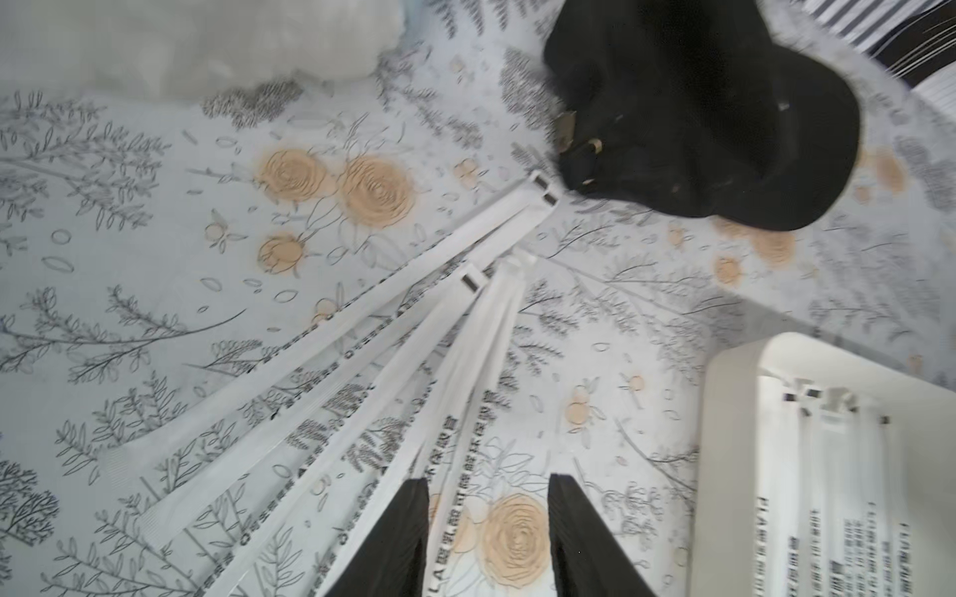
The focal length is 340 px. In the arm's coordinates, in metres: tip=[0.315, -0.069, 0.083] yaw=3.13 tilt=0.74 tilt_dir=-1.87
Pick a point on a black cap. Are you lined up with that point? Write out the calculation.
Black cap: pixel (708, 123)
Spot straight below the gripper: (445, 447)
Gap right in the image ~ 0.134 m
Gap up in the image ~ 0.159 m
Image right, in the arm's axes = (cos(yaw), sin(yaw)) = (cos(3.13), sin(3.13)) = (-1.000, 0.012)
Image up, in the arm's axes = (-sin(yaw), cos(yaw)) = (-0.012, -1.000)
Move = gap right * image right + gap up * image up = 0.134 * (-1.000, 0.012) + 0.159 * (-0.012, -1.000) = (-0.136, -0.157) m
Target = tip + move = (0.315, -0.069) + (-0.136, -0.157) = (0.179, -0.226) m
Distance to move = sqrt((-0.136)**2 + (-0.157)**2) = 0.208 m
Lined up (within 0.02 m)? 0.208 >= 0.02, so no
